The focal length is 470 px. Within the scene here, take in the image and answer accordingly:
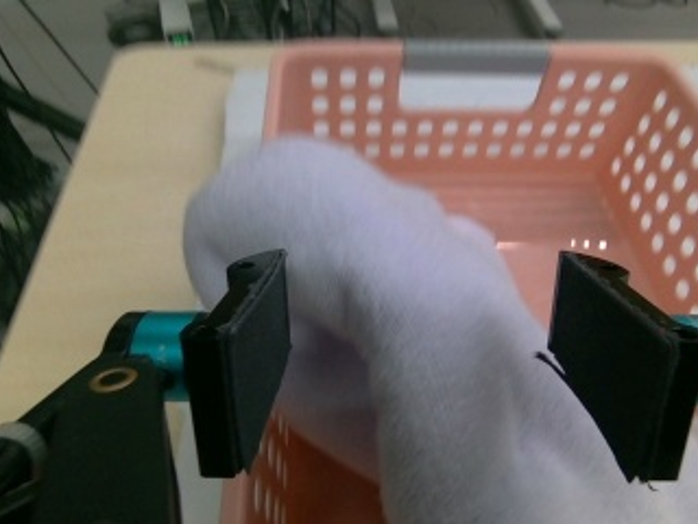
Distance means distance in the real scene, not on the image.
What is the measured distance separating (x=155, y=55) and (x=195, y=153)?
14.0 cm

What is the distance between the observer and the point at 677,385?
6.5 centimetres

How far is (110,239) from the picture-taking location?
287mm

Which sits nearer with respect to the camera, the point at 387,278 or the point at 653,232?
the point at 387,278

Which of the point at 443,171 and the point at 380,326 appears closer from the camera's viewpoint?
the point at 380,326

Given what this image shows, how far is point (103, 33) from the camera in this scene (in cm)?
166.0

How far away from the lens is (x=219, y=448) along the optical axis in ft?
0.23

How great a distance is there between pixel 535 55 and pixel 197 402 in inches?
10.03

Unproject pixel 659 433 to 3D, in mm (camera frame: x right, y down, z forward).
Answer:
(46, 25, 67)

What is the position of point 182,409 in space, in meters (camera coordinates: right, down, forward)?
(-0.077, 0.069, 0.224)

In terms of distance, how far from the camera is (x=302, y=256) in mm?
129

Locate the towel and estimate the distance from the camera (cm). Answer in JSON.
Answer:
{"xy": [404, 263], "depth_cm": 13.7}

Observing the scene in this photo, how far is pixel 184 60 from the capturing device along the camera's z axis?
40.8 cm

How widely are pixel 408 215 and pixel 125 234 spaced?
0.21 metres

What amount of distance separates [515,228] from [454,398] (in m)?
0.20

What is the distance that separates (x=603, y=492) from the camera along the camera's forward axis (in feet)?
0.42

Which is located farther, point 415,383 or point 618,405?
point 415,383

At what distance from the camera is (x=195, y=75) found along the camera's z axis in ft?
1.29
